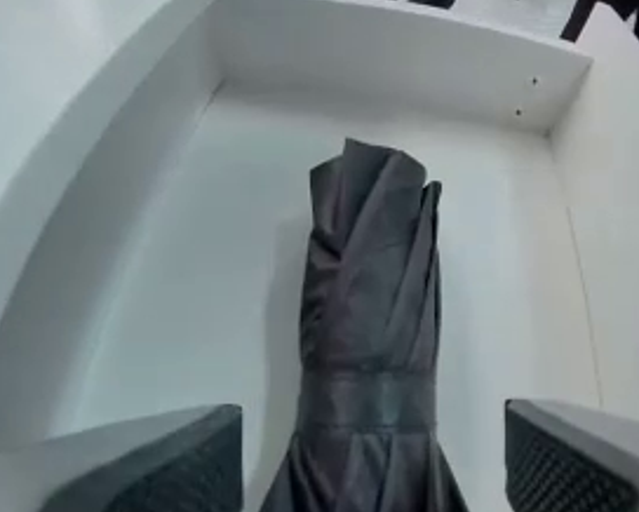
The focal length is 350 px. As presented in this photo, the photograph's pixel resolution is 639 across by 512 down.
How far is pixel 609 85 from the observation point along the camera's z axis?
0.534 feet

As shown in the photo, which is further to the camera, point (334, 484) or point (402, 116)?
point (402, 116)

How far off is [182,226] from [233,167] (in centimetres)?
5.2

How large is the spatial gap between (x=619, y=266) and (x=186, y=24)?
9.42 inches

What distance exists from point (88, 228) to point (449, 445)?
0.206 meters

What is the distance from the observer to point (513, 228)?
0.203 metres

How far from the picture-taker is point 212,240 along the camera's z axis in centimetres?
20.7

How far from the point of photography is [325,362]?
0.125 meters

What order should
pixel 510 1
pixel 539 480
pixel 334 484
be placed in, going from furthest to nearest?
pixel 510 1 > pixel 334 484 > pixel 539 480

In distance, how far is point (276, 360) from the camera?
175 mm

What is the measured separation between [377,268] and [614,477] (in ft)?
0.339

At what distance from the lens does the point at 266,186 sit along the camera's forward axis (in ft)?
0.732

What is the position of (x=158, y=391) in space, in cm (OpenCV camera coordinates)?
(-8.2, 6.8, 17.0)

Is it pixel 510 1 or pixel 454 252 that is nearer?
pixel 454 252

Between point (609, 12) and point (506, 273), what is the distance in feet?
0.646

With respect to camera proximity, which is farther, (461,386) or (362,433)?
(461,386)

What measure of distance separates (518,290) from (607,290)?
0.052 metres

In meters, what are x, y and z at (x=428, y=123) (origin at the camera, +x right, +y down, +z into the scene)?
(0.080, -0.100, 0.245)

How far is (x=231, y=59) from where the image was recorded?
0.252m

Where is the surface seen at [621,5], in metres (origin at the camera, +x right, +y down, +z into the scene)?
(0.639, -0.554, 0.493)

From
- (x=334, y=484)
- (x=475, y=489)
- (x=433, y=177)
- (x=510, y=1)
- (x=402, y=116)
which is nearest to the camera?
(x=334, y=484)

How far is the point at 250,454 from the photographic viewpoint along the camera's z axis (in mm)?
156

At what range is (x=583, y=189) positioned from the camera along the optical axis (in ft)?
0.619
